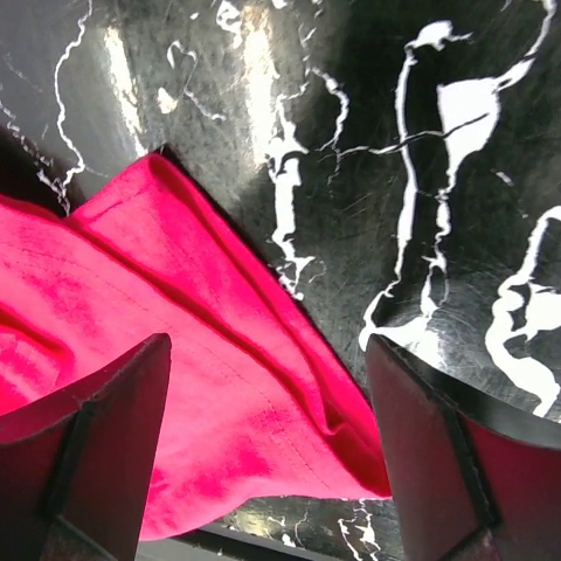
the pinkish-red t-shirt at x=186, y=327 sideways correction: 3.0 centimeters to the left
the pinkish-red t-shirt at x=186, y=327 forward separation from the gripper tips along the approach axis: 1.5 centimeters
